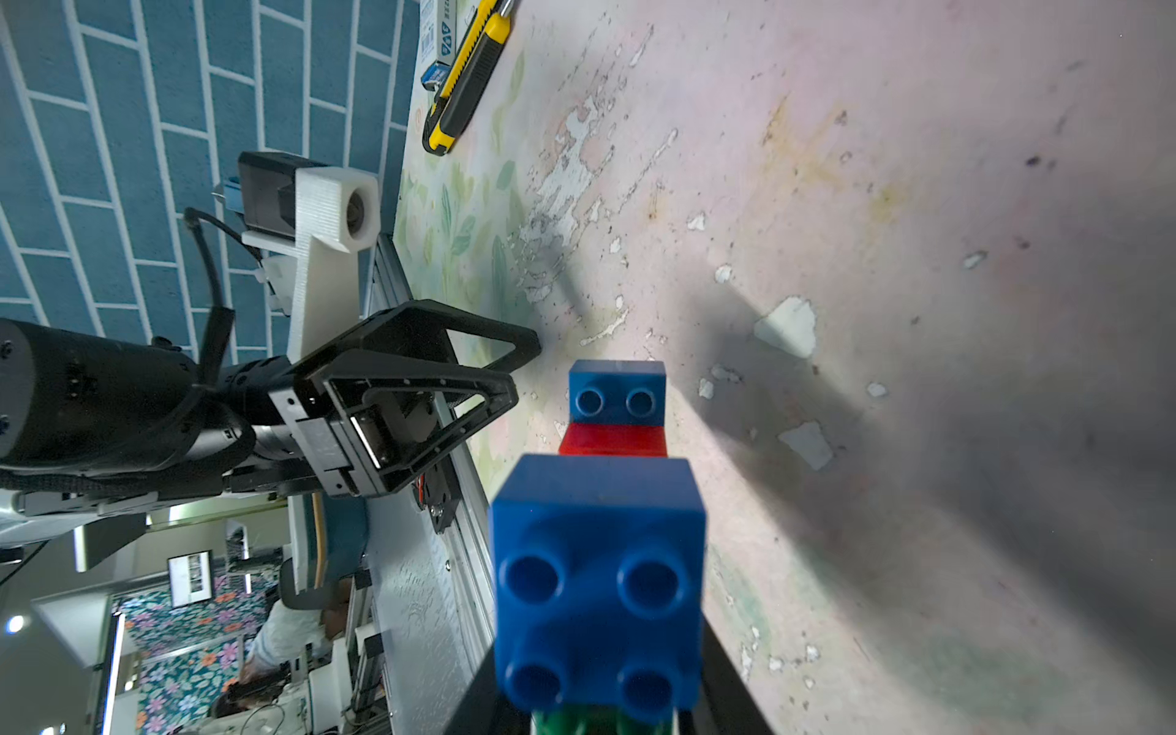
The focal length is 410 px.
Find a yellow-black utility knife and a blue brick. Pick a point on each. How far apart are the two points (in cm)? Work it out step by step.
Yellow-black utility knife: pixel (459, 95), depth ≈ 30.1 cm
Blue brick: pixel (598, 524), depth ≈ 6.3 cm
Difference across the image ≈ 23.3 cm
Depth difference = 30.1 - 6.3 = 23.8 cm
Total distance = √(difference across the image² + depth difference²) = √(23.3² + 23.8²) = 33.3 cm
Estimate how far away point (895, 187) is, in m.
0.112
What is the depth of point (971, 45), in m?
0.099
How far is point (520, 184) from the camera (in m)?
0.267
